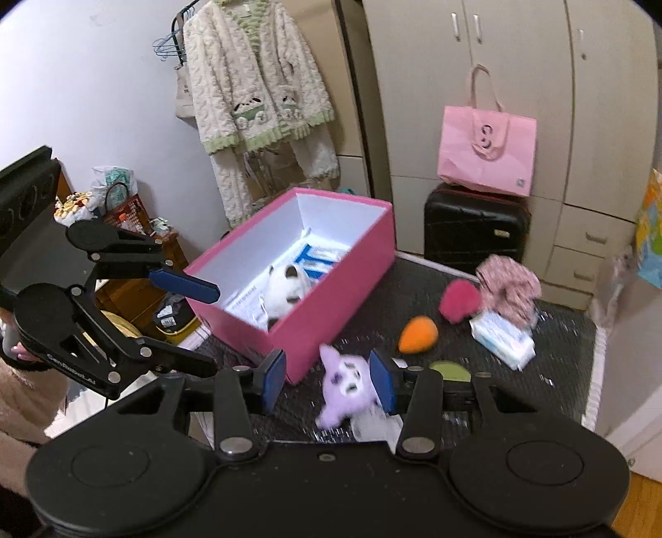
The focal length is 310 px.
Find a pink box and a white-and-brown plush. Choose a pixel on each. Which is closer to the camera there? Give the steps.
Pink box: at (331, 298), depth ≈ 38.6 cm
White-and-brown plush: at (285, 289), depth ≈ 43.3 cm
Compare the depths: 38.6 < 43.3
Closer: pink box
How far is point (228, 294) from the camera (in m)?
0.51
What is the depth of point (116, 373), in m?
0.13
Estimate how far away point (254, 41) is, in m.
0.85
